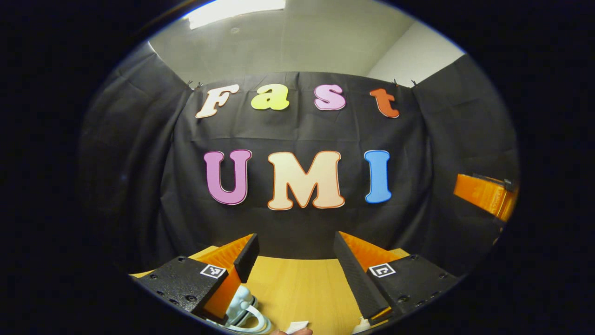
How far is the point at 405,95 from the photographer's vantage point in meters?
0.711

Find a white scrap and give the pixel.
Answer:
(297, 326)

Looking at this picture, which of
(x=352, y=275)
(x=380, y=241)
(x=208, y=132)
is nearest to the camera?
(x=352, y=275)

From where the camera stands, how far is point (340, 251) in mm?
119

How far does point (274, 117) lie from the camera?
0.743 meters

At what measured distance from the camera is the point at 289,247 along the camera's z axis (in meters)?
0.639

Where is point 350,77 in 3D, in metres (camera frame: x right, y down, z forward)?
(0.376, -0.740, 0.804)

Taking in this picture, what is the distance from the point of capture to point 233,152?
0.691 meters

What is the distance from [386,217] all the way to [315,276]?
0.462m

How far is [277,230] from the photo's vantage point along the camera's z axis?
0.650 m

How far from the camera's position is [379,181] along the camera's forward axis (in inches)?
25.51

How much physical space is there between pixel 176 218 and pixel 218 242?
35.7 cm

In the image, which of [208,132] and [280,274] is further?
[208,132]

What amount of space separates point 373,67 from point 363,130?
2000 millimetres

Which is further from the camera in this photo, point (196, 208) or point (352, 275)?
point (196, 208)

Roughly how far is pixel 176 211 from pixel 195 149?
48.1 cm

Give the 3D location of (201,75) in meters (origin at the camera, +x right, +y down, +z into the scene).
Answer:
(-1.786, -2.025, 1.784)

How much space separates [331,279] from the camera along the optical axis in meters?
0.424

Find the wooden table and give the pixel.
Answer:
(302,288)
